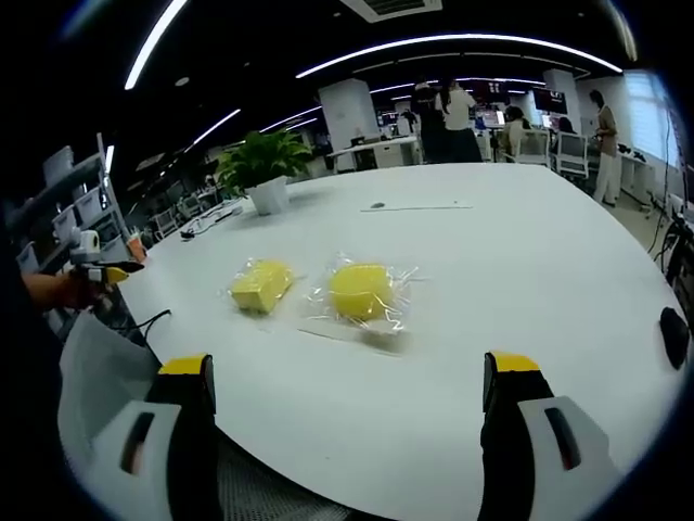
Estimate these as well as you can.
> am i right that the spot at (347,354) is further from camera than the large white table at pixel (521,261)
No.
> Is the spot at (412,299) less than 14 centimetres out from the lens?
No.
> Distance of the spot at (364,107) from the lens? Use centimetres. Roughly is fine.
Estimated at 442 centimetres.
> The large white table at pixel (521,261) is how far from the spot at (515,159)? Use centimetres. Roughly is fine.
Close to 229 centimetres.
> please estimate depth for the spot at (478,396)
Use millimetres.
Roughly 151 millimetres from the viewpoint.
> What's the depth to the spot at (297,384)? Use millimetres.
210 millimetres from the camera.
